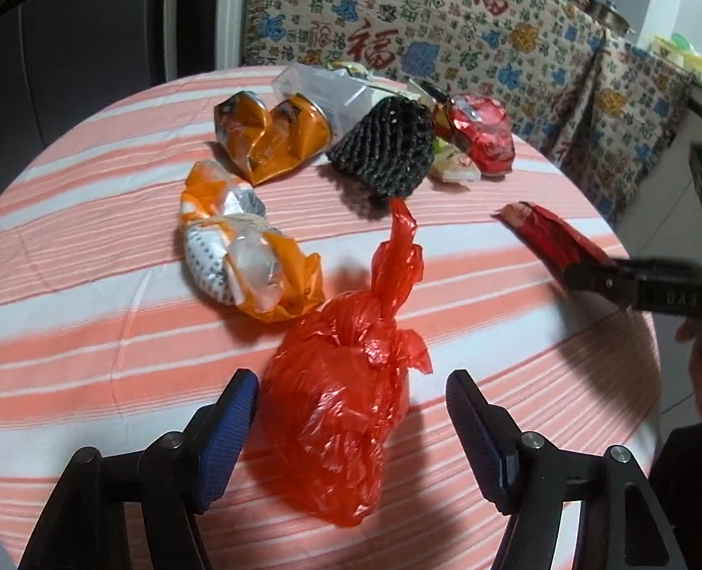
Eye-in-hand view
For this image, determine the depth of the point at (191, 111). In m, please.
Approximately 0.29 metres.
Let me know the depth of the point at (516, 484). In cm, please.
Approximately 6 centimetres.
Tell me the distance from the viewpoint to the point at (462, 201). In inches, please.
Approximately 10 inches.
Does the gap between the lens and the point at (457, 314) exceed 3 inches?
Yes.
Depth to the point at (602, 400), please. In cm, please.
Approximately 15 centimetres.
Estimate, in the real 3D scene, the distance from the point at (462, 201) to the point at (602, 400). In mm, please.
Approximately 185 millimetres.
